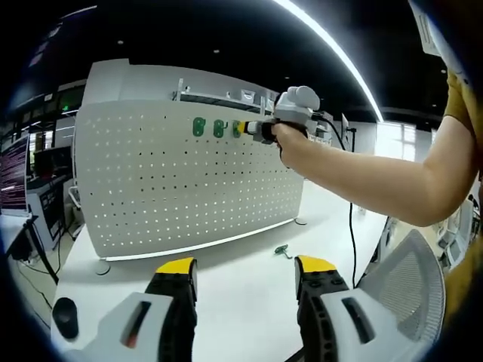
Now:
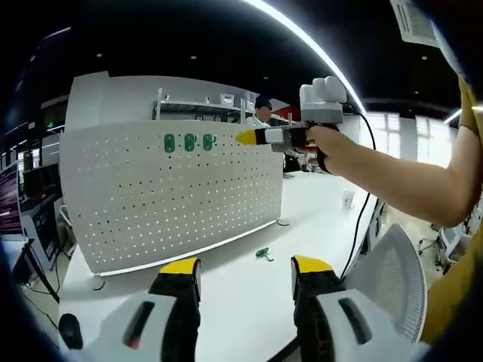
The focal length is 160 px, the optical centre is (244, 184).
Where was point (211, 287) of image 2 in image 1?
[223, 282]
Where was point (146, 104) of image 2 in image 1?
[165, 94]
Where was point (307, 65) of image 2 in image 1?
[328, 69]
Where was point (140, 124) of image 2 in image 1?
[165, 105]
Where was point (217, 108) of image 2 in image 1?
[237, 103]
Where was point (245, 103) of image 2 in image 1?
[265, 101]
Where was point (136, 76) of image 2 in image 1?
[156, 66]
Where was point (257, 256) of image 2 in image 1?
[276, 252]
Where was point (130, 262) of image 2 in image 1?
[140, 249]
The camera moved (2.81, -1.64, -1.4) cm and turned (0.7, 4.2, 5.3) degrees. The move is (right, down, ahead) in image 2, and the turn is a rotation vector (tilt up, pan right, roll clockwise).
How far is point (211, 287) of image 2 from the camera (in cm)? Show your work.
Match in image 1: (223, 282)
Lens distortion: too large to triangulate
Depth ~ 30.0 cm
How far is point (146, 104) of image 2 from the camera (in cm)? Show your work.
Match in image 1: (165, 94)
Lens distortion: too large to triangulate
Depth ~ 215.5 cm
